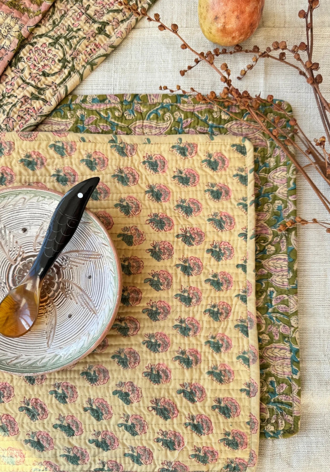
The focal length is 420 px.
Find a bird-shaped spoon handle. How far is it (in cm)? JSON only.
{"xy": [63, 226], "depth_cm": 36.8}
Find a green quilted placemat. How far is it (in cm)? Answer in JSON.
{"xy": [266, 221], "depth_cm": 43.3}
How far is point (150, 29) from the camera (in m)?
0.446
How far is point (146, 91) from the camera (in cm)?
44.4
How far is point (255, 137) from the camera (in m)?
0.436
